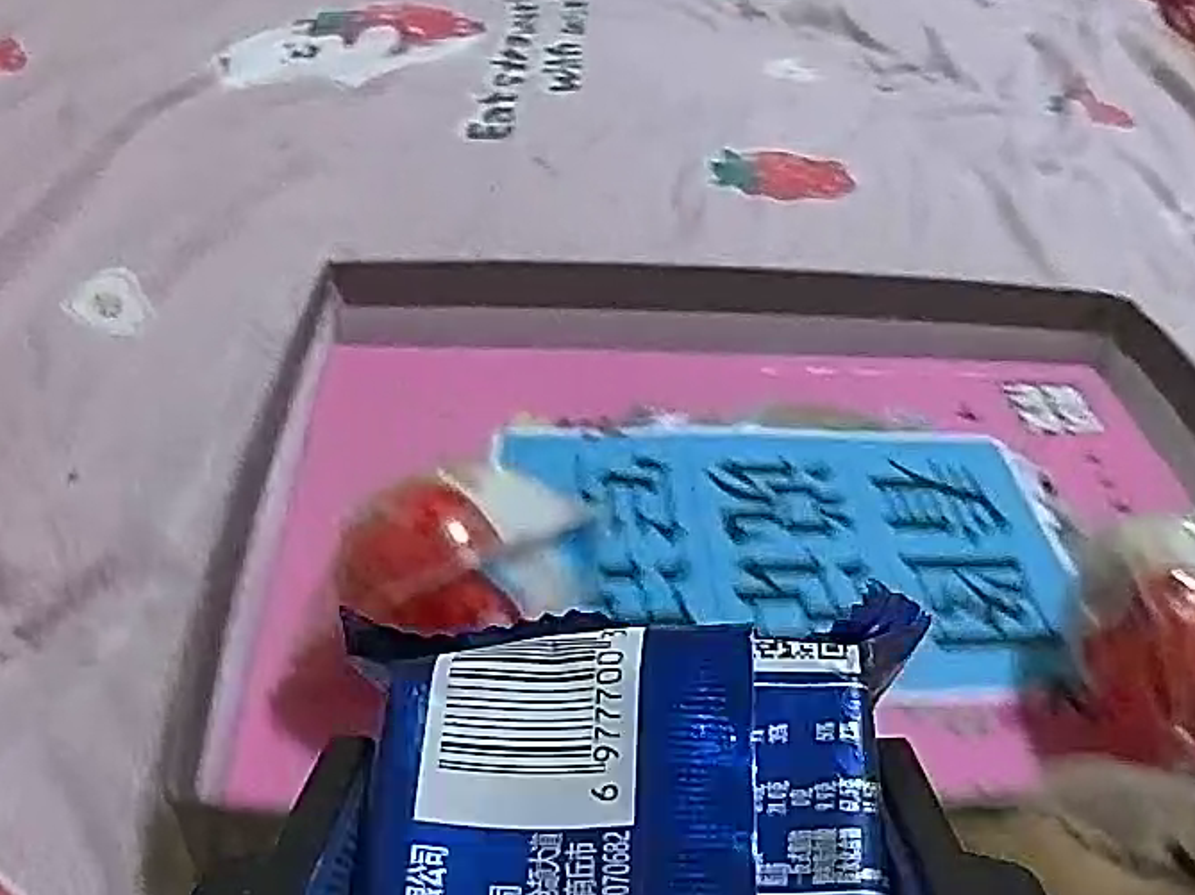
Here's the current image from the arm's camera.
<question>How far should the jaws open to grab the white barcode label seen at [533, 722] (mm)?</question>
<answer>21 millimeters</answer>
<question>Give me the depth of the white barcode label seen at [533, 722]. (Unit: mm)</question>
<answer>107 millimeters</answer>
